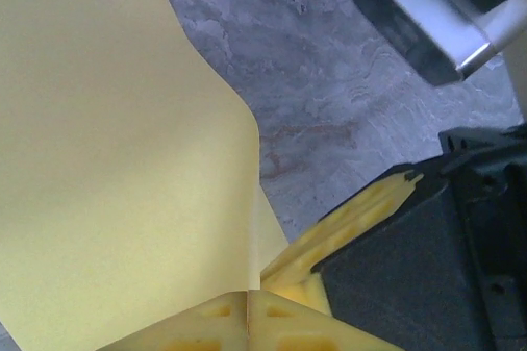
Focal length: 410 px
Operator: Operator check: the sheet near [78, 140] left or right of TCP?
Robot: Left
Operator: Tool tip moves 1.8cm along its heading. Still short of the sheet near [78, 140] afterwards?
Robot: Yes
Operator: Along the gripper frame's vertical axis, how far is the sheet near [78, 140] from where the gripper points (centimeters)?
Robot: 2.5cm up
